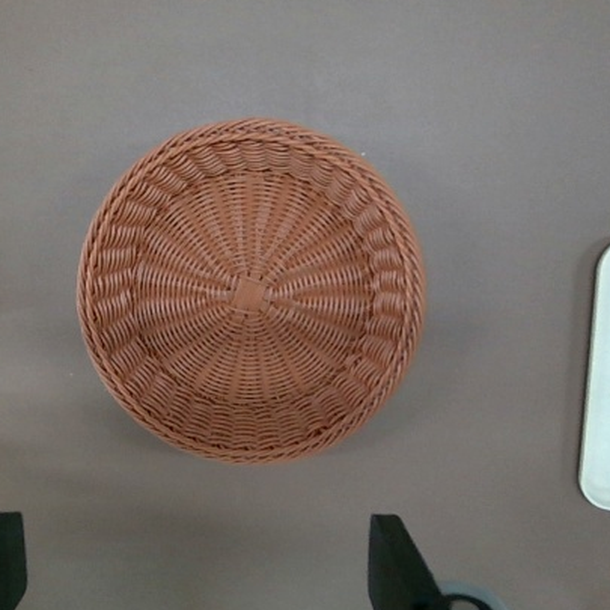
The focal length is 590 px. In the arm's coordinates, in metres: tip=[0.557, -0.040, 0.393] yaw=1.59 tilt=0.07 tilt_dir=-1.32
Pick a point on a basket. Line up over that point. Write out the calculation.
Basket: pixel (249, 289)
Where the gripper would land: (256, 316)
Error right in the image ≈ -0.008 m
Error up in the image ≈ 0.025 m
Image right, in the arm's axes = (cos(yaw), sin(yaw)) = (cos(1.59), sin(1.59)) = (-0.019, 1.000)
Image up, in the arm's axes = (-sin(yaw), cos(yaw)) = (-1.000, -0.019)
Move = error right × image right + error up × image up = -0.008 × (-0.019, 1.000) + 0.025 × (-1.000, -0.019) = (-0.025, -0.008) m
New position = tip + move = (0.557, -0.040) + (-0.025, -0.008) = (0.532, -0.048) m
Distance to move = √((-0.025)² + (-0.008)²) = 0.026 m
Already lined up (within 0.02 m)? 0.026 ≥ 0.02, so no
